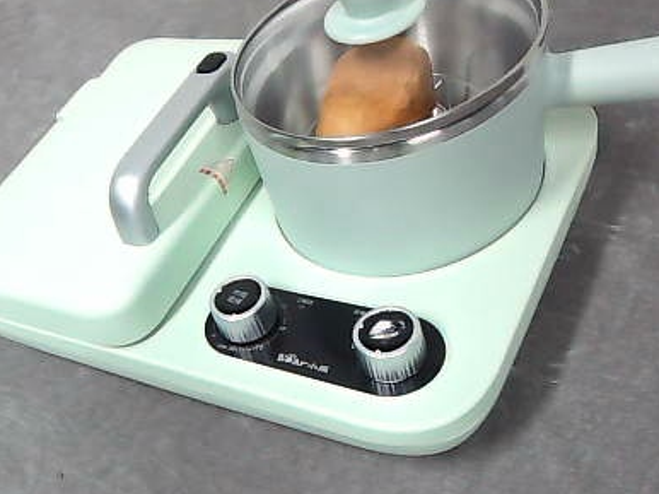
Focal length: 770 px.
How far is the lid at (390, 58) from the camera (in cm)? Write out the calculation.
Real size ≈ 15.4 cm
Edges: (234, 85), (546, 32)
Size in the image = √((546 − 234)² + (85 − 32)²) = 316 px
Depth = focal length × real size ÷ size in the image = 770 × 15.4 ÷ 316 = 37.5 cm
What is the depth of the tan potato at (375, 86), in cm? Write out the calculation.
Real size ≈ 5.5 cm
Edges: (324, 100), (431, 73)
Size in the image = √((431 − 324)² + (100 − 73)²) = 110 px
Depth = focal length × real size ÷ size in the image = 770 × 5.5 ÷ 110 = 38.5 cm
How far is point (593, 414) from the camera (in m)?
0.391
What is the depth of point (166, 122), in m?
0.446
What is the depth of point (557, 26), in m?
0.591
